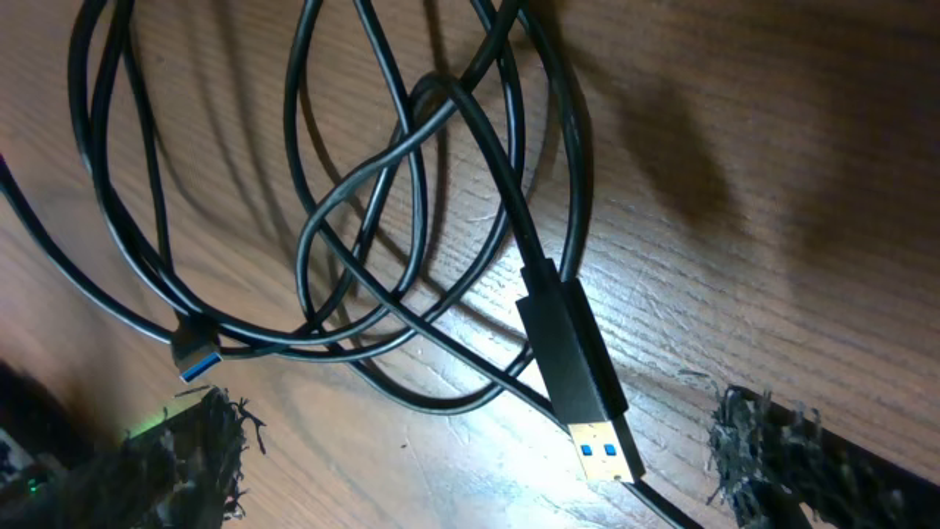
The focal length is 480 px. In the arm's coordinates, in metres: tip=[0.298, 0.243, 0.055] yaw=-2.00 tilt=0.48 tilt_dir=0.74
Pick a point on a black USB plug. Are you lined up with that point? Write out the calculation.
Black USB plug: at (577, 372)
Going straight down, the gripper lands at: (554, 327)
Offset right in the picture ≈ 0.017 m
Offset up in the picture ≈ 0.008 m (measured in the arm's xy plane; from this camera angle, the point appears below the landing spot)
Picture right, in the arm's axes = (cos(yaw), sin(yaw)) = (cos(-2.00), sin(-2.00)) = (-0.416, -0.909)
Picture up, in the arm's axes = (-sin(yaw), cos(yaw)) = (0.909, -0.416)
Move = offset right × picture right + offset up × picture up = 0.017 × (-0.416, -0.909) + 0.008 × (0.909, -0.416) = (0.000, -0.019) m
Target = tip + move = (0.298, 0.243) + (0.000, -0.019) = (0.298, 0.224) m
Length of the move = √(0.000² + (-0.019)²) = 0.019 m
Lined up (within 0.02 m)? 0.019 < 0.02, so yes
